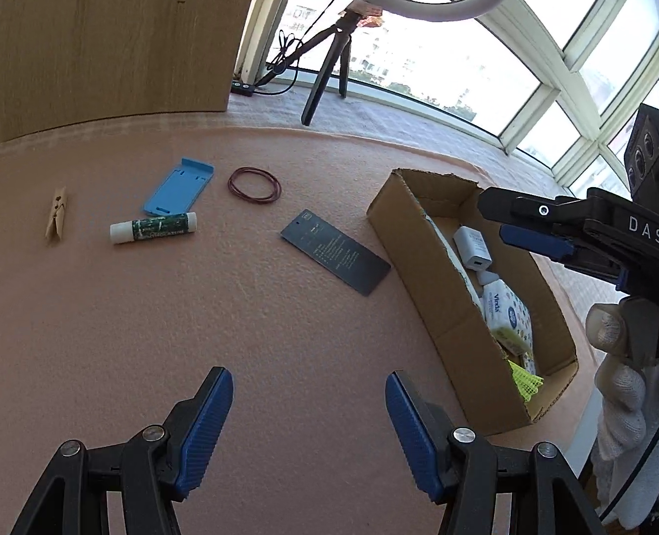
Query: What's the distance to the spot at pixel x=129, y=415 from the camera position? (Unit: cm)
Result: roughly 13.7 cm
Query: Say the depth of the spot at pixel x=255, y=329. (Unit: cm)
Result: roughly 20.6 cm
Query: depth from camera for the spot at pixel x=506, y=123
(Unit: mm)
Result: roughly 862 mm
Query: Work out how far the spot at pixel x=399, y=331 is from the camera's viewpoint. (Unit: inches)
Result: roughly 10.0 in
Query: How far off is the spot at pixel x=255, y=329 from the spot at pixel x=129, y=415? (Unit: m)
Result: roughly 0.106 m
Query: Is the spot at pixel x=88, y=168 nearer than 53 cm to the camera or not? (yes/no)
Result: yes
